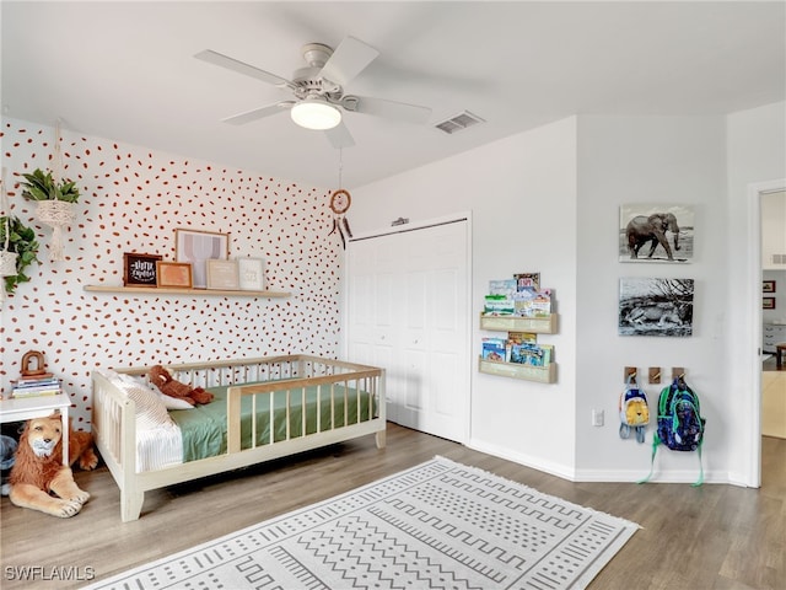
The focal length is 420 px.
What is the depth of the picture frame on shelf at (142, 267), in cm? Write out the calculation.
Edges: (123, 259), (162, 259)
Real size ≈ 32.4 cm
Size in pixels = 162 − 123 = 39 px
Distance from the camera = focal length × real size / size in pixels = 420 × 32.4 / 39 = 348.9 cm
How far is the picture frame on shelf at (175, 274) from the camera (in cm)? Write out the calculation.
Edges: (156, 274), (192, 274)
Real size ≈ 31.6 cm
Size in pixels = 192 − 156 = 36 px
Distance from the camera = focal length × real size / size in pixels = 420 × 31.6 / 36 = 368.7 cm
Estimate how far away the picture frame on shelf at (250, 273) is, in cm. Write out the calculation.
Edges: (250, 257), (250, 291)
Real size ≈ 33.1 cm
Size in pixels = 291 − 257 = 34 px
Distance from the camera = focal length × real size / size in pixels = 420 × 33.1 / 34 = 408.9 cm
